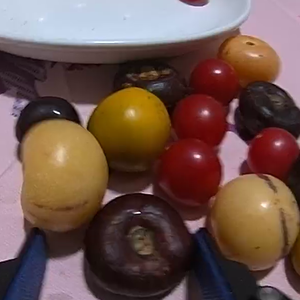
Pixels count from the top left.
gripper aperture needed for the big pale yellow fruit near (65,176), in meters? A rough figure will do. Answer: 0.03 meters
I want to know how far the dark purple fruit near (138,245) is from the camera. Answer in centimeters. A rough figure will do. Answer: 11 centimeters
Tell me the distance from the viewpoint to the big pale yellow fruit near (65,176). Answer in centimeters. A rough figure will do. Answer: 11 centimeters
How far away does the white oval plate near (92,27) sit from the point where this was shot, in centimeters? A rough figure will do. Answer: 21 centimeters
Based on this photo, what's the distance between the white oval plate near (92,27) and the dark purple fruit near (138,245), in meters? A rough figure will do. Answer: 0.16 meters
